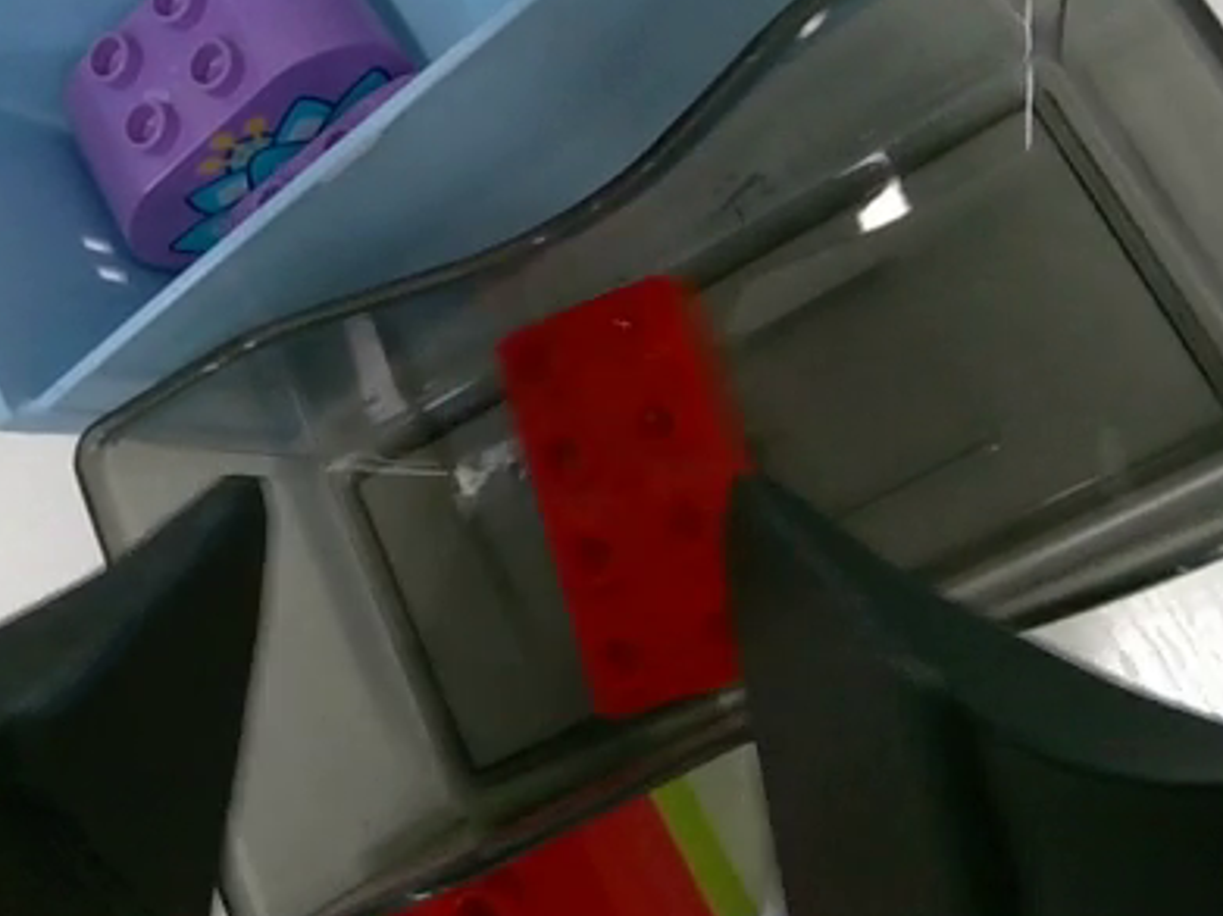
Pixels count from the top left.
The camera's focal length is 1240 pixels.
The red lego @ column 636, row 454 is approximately 3 centimetres in width.
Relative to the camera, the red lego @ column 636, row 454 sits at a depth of 19 centimetres.
